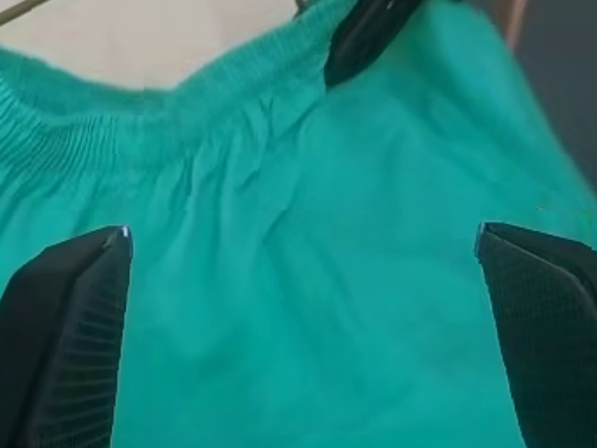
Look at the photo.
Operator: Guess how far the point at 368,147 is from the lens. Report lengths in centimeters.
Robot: 32.3 cm
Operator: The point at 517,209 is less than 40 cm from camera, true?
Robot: yes
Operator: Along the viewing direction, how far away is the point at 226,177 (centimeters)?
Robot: 31.0 cm
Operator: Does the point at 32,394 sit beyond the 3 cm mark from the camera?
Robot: yes
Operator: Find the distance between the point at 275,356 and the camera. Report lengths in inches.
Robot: 10.5 in
